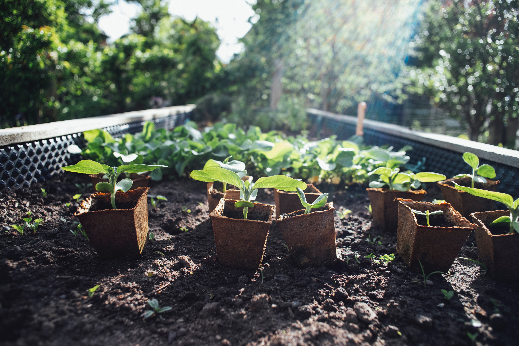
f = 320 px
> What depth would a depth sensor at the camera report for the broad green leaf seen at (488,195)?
32.1cm
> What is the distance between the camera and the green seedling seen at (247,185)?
35.2cm
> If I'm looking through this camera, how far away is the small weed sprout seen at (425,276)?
33.7cm
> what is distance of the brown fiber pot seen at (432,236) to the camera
33.1cm
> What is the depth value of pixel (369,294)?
31.6cm
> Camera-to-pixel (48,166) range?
52.4cm
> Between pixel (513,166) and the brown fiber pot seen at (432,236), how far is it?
22.6cm
